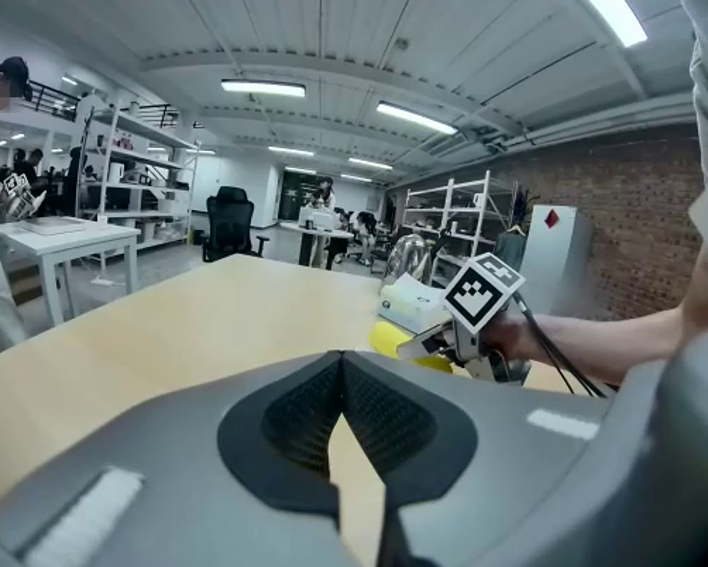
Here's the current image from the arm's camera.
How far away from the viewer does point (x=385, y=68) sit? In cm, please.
Point (x=385, y=68) sits about 173.0 centimetres away.
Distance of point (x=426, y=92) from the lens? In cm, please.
Close to 191.6 centimetres.
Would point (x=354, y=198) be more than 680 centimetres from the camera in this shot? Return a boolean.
false
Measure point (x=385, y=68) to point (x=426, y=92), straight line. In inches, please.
22.9 inches or so.
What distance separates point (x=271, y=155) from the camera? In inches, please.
Around 169.6 inches.
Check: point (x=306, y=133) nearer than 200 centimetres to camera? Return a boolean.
false
